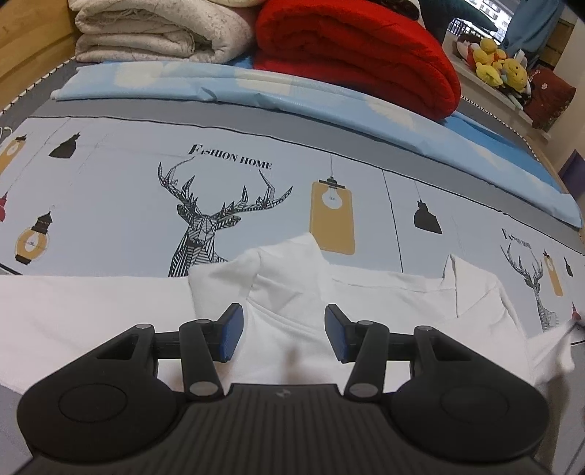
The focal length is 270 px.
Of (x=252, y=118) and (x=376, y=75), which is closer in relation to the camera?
(x=252, y=118)

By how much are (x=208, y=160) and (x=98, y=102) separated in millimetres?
337

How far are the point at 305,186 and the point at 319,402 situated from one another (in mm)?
341

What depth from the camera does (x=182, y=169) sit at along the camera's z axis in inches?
13.66

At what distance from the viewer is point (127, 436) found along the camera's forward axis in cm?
3.9

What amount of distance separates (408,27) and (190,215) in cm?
64.6

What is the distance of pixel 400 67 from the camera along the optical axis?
0.515m

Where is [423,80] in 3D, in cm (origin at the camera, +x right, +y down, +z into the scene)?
(34.3, -41.4, 52.8)

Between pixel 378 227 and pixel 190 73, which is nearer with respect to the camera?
pixel 378 227

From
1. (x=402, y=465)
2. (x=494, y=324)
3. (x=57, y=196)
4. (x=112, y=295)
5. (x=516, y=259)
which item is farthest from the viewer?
(x=516, y=259)

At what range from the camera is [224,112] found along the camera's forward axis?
1.454 ft

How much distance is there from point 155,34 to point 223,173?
50.8 centimetres

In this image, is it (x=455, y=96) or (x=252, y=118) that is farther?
(x=455, y=96)

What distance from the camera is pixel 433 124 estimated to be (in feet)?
1.884

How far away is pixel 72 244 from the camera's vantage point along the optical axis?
0.251m

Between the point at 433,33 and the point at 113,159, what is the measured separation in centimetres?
92.5

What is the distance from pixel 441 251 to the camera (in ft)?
1.193

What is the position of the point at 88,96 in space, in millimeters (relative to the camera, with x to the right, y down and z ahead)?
(-432, -323, 408)

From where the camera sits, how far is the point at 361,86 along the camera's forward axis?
58.4 cm

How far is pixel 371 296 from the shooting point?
299 mm

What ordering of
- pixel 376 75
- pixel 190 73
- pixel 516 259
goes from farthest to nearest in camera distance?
pixel 376 75
pixel 190 73
pixel 516 259

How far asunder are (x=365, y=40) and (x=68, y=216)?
25.99 inches

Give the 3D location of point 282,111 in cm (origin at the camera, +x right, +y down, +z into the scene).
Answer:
(-0.9, -25.7, 48.0)
